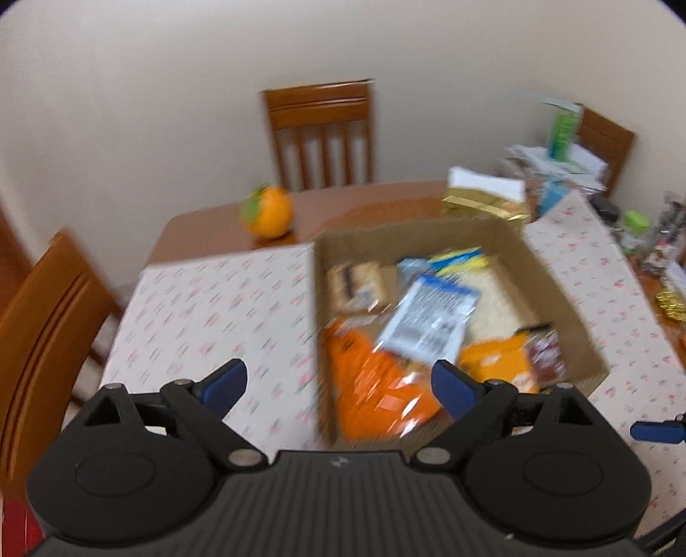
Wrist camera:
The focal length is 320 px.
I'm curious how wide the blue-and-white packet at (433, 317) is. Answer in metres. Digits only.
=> 0.075
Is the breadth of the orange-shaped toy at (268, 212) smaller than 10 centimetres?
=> Yes
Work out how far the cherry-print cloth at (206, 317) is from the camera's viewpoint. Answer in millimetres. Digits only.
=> 376
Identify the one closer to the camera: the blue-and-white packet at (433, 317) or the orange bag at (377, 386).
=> orange bag
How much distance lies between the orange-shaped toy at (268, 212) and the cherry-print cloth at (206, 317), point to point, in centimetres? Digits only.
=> 17.4
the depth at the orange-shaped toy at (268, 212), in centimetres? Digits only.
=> 44.5
